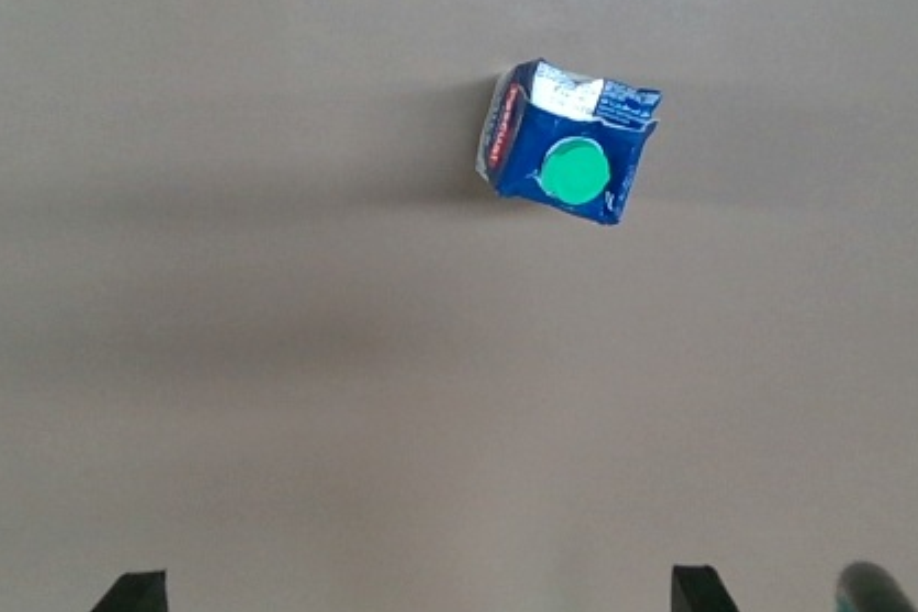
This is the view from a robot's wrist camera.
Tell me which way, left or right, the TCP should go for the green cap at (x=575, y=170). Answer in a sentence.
The lateral correction needed for the green cap at (x=575, y=170) is to the right.

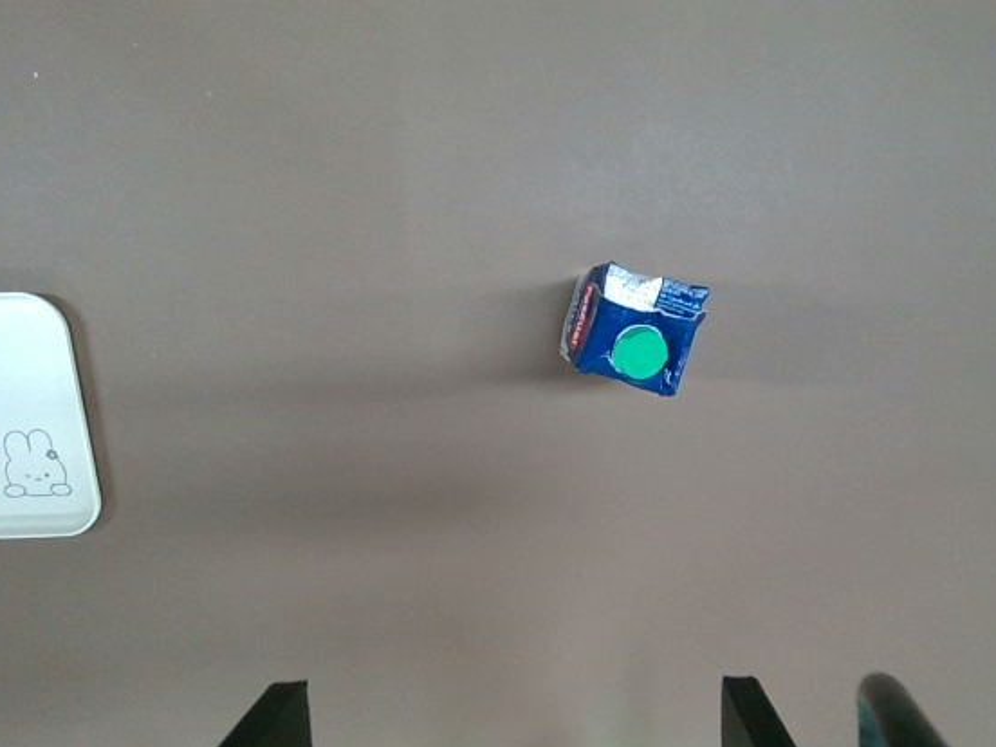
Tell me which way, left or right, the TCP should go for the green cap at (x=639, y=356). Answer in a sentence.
The lateral correction needed for the green cap at (x=639, y=356) is to the right.

